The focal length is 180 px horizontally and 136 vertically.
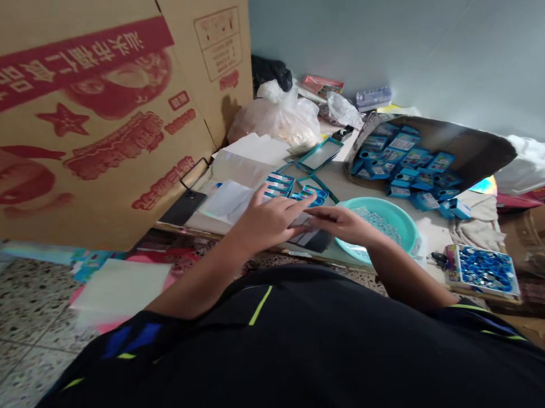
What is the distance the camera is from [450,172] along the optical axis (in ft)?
2.29

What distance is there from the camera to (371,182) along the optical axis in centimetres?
81.0

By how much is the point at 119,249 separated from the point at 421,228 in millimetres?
1096

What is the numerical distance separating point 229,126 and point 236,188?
0.61 meters

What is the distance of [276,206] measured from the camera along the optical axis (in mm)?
284

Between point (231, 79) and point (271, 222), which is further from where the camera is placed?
point (231, 79)

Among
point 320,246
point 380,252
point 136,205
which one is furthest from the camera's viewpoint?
point 136,205

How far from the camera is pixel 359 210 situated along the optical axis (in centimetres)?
68.6

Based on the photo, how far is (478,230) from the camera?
68.1 cm

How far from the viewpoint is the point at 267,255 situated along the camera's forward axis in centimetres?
134.3

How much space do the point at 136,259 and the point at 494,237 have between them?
160.8 centimetres

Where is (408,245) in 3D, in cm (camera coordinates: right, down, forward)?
(46.0, 18.9, 55.2)

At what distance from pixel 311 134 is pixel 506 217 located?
175.8cm

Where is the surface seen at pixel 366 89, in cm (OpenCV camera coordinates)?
(51.3, -83.4, 91.0)

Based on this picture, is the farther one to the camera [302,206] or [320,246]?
[320,246]

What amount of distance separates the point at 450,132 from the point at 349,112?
463mm

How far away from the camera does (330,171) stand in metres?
0.83

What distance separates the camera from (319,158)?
2.528ft

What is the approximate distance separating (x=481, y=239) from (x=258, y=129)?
3.785 ft

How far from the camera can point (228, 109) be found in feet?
2.35

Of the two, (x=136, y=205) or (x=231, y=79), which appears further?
(x=231, y=79)

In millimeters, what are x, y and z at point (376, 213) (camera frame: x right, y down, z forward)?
(418, 54, 673)

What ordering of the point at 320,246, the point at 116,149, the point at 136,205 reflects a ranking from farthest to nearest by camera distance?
the point at 136,205 > the point at 116,149 > the point at 320,246
